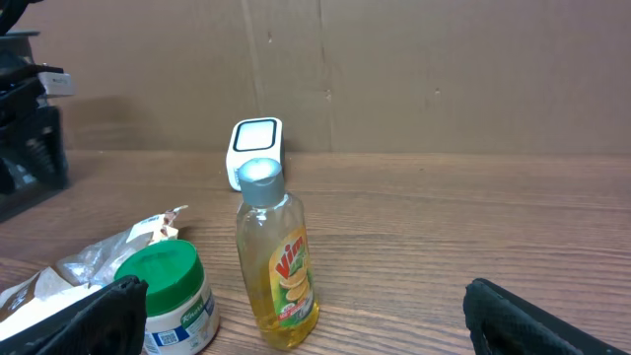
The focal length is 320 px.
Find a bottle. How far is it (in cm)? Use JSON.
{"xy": [272, 247], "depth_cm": 22.7}
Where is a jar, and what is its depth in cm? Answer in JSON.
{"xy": [182, 314], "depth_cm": 25.2}
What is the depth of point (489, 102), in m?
0.525
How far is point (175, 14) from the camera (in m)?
0.613
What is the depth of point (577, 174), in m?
0.473
